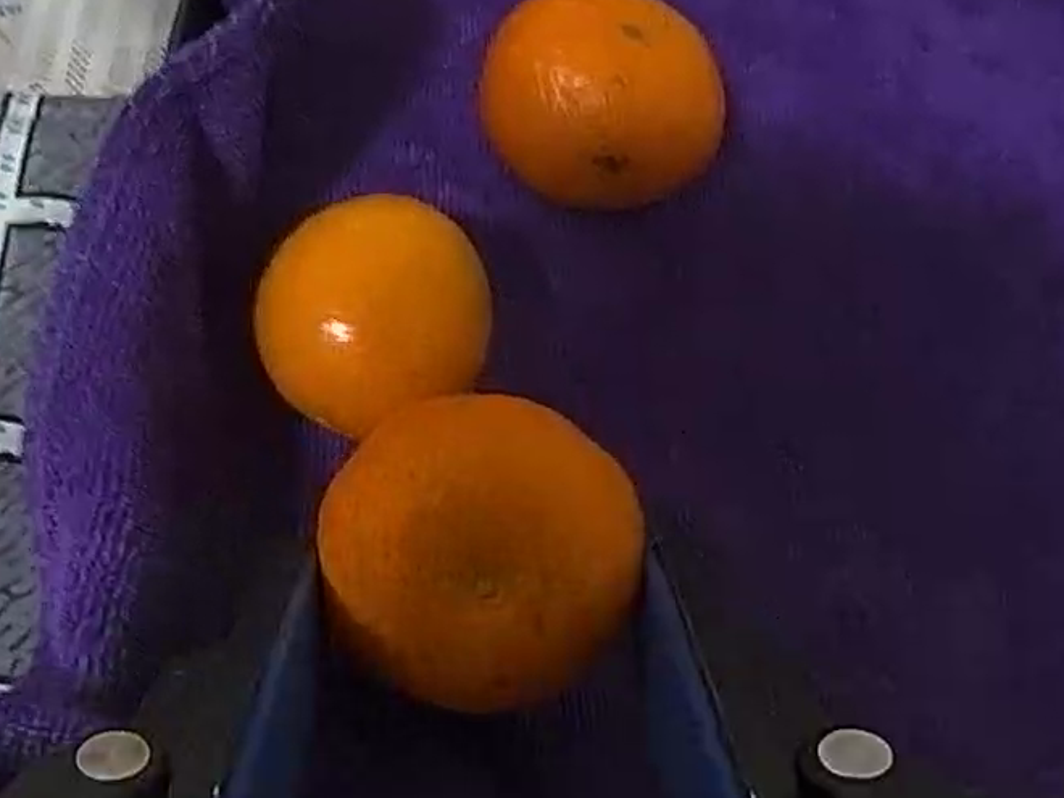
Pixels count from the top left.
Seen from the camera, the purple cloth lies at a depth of one hundred seventy-one millimetres.
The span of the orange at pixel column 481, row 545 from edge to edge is thirty-seven millimetres.
